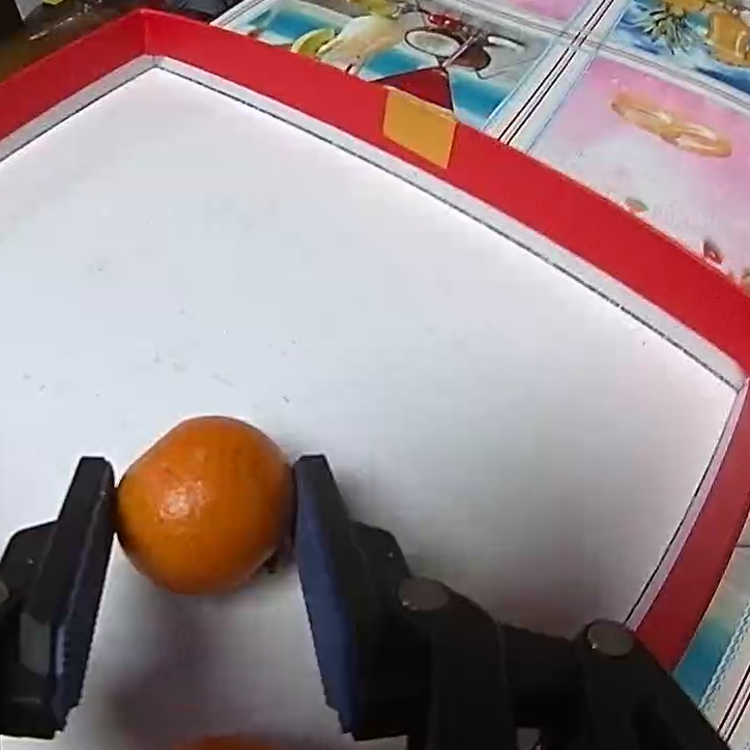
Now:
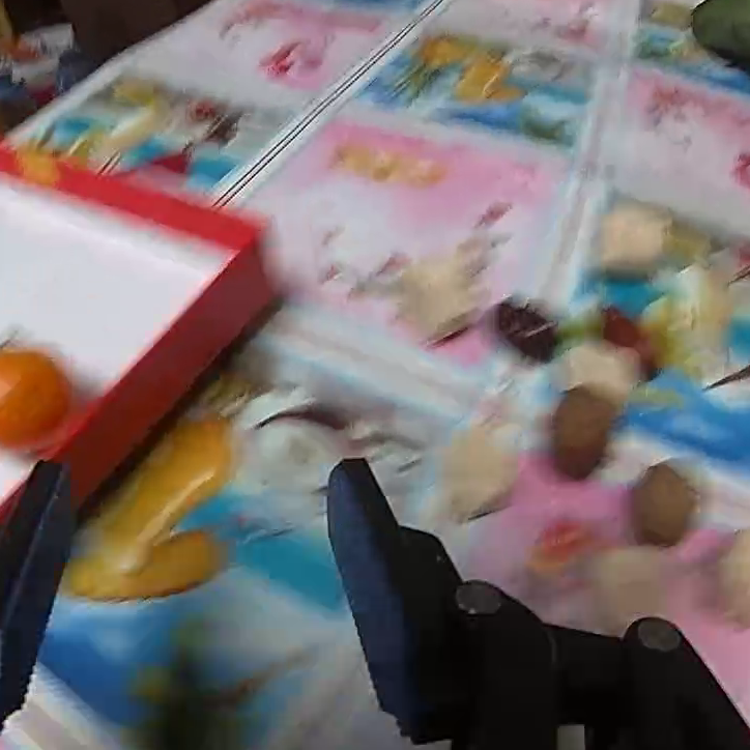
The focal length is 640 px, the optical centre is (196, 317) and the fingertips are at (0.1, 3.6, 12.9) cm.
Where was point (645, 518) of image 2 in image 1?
out of view
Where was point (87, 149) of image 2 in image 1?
[314, 50]
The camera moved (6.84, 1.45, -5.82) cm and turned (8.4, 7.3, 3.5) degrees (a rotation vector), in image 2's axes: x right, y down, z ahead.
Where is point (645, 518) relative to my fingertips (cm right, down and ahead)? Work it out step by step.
Same point in image 1: out of view, so can't triangulate
Depth ~ 13.1 cm
Right of the camera ~ 11.8 cm
Down from the camera ~ 5.3 cm
From the fingertips = (right, down, depth) - fingertips = (11.8, 5.3, 13.1) - (0.1, 3.6, 12.9) = (11.7, 1.7, 0.2) cm
If I closed now, would that point be between the fingertips? no
